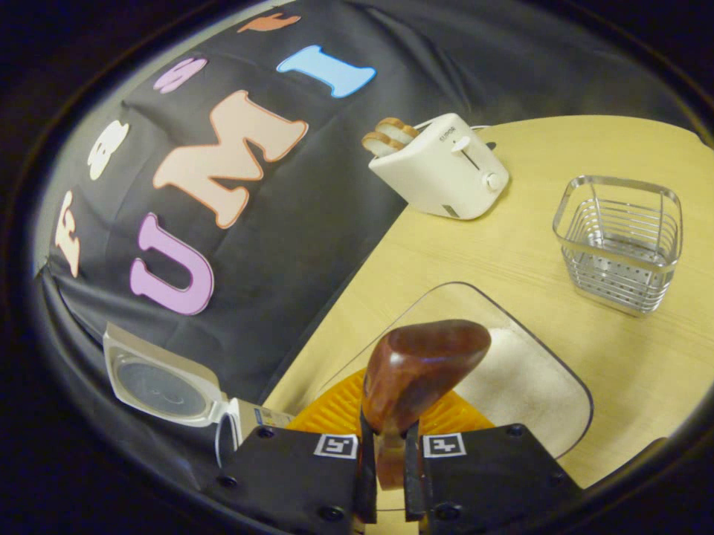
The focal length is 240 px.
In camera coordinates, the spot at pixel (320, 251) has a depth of 630 mm.
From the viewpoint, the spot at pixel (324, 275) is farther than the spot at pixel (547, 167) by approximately 380 mm.
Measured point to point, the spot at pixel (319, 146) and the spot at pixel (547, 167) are 527 mm apart.
